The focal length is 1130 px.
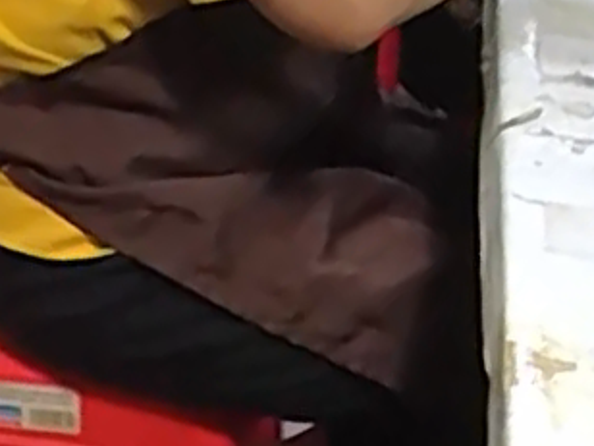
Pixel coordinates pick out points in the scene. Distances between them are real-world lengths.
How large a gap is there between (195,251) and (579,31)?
25.1 cm

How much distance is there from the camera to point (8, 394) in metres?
0.77

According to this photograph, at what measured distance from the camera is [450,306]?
0.67m

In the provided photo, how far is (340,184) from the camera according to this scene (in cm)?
74.0

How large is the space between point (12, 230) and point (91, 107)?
0.10 metres

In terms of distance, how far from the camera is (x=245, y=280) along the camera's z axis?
2.212 ft

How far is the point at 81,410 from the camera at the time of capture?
2.516ft

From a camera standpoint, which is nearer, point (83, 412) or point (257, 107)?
point (257, 107)

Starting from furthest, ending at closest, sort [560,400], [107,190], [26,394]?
[26,394] → [107,190] → [560,400]

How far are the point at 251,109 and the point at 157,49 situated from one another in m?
0.07

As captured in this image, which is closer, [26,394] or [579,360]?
[579,360]

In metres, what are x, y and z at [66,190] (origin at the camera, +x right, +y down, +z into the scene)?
(-0.131, -0.018, 0.660)

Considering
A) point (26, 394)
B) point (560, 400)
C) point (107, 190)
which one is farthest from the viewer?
point (26, 394)

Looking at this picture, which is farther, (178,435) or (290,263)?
(178,435)

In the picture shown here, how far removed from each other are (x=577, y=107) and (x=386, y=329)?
185 millimetres

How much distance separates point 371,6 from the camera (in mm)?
533

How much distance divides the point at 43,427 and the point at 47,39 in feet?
0.93

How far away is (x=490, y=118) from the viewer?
1.848 ft

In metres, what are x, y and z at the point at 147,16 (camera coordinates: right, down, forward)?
(-0.081, -0.112, 0.635)

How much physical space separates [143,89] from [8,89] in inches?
3.01

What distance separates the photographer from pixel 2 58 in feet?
2.11

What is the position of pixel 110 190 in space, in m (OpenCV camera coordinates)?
(-0.105, -0.018, 0.652)

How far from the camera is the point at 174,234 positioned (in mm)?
658
